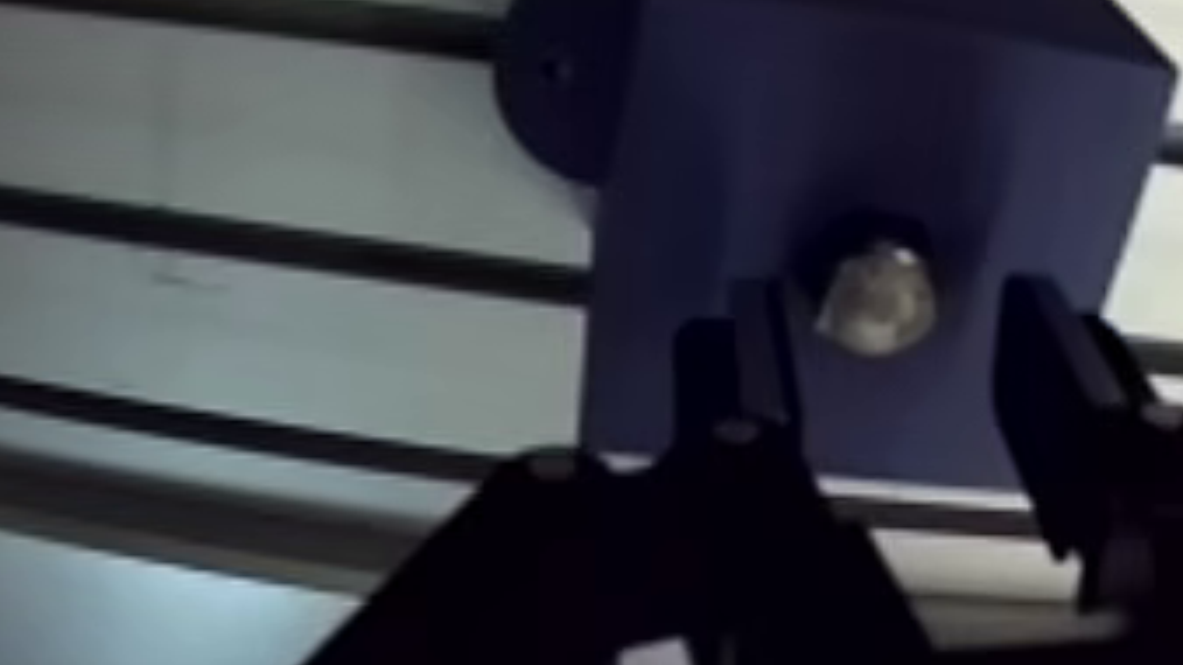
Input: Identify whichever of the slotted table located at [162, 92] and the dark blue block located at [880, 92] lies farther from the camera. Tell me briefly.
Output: The slotted table is further away.
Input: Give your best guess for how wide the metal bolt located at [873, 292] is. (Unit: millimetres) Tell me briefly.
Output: About 16 millimetres.
